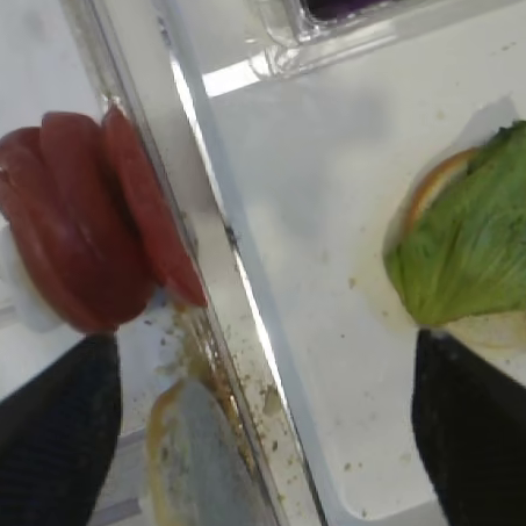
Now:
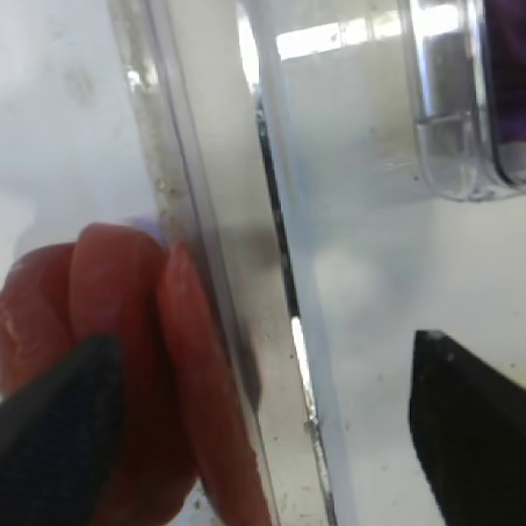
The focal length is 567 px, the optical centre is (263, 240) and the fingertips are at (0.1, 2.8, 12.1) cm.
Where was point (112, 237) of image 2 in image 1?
[65, 120]
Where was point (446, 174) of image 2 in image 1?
[281, 23]
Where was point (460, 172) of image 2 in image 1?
[291, 22]
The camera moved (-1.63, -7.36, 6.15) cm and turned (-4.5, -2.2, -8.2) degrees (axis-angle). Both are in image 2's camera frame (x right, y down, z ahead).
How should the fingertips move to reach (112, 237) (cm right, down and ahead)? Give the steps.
Match in image 1: (65, 120)
Lens distortion: small
Corrected for the turn = (65, 120) rotated by (4.5, 2.2, 8.2) degrees = (107, 48)
Shift in y = 48 − 237 = -189 px
Pixels from centre = 48 − 240 = -192 px
Depth = (focal length × move down − pixels from centre × move ahead) ÷ shift = (567 × (-7.36) − (-192) × 6.15) ÷ (-189) = (-4173.12 − (-1180.8)) ÷ (-189) = -2992.32 ÷ (-189) = 15.8 cm
Right of the camera = (x − centre x) × depth ÷ focal length = (112 − 263) × 15.8 ÷ 567 = -4.2 cm
Down from the camera = (y − centre y) × depth ÷ focal length = (237 − 240) × 15.8 ÷ 567 = -0.1 cm
From the fingertips = (right, down, depth) − fingertips = (-4.2, -0.1, 15.8) − (0.1, 2.8, 12.1) = (-4.3, -2.9, 3.7) cm
Is that point where the fingertips would close? no
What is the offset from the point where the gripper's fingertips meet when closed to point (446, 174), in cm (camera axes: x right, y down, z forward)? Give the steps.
Match in image 1: (281, 23)
Lens distortion: small
Corrected for the turn = (281, 23) rotated by (4.5, 2.2, 8.2) degrees = (339, -24)
Shift in y = -24 − 174 = -198 px
Pixels from centre = -24 − 240 = -264 px
Depth = (focal length × move down − pixels from centre × move ahead) ÷ shift = (567 × (-7.36) − (-264) × 6.15) ÷ (-198) = (-4173.12 − (-1623.6)) ÷ (-198) = -2549.52 ÷ (-198) = 12.9 cm
Right of the camera = (x − centre x) × depth ÷ focal length = (446 − 263) × 12.9 ÷ 567 = 4.2 cm
Down from the camera = (y − centre y) × depth ÷ focal length = (174 − 240) × 12.9 ÷ 567 = -1.5 cm
From the fingertips = (right, down, depth) − fingertips = (4.2, -1.5, 12.9) − (0.1, 2.8, 12.1) = (4.1, -4.3, 0.8) cm
Is that point where the fingertips would close? no
